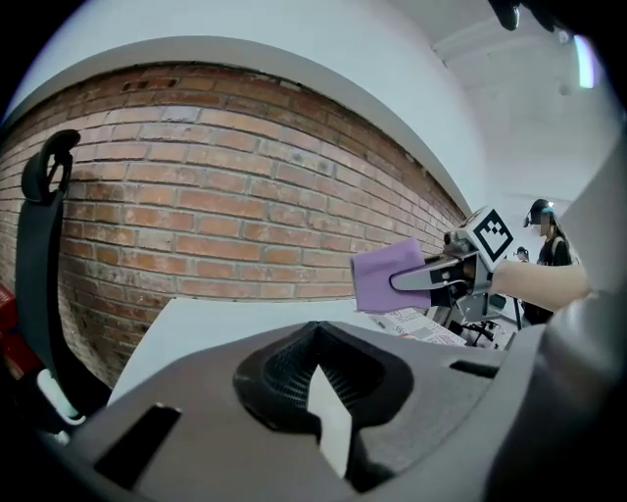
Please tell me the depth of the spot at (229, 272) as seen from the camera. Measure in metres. It's 0.380 metres away.
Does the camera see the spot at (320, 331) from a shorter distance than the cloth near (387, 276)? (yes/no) yes
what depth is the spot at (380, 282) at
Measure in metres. The camera is 0.221 metres from the spot at (380, 282).
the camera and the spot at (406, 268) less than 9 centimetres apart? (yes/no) no
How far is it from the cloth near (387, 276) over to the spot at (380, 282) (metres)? roughly 0.015 metres
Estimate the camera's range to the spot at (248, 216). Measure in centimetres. 37.5 centimetres, roughly.
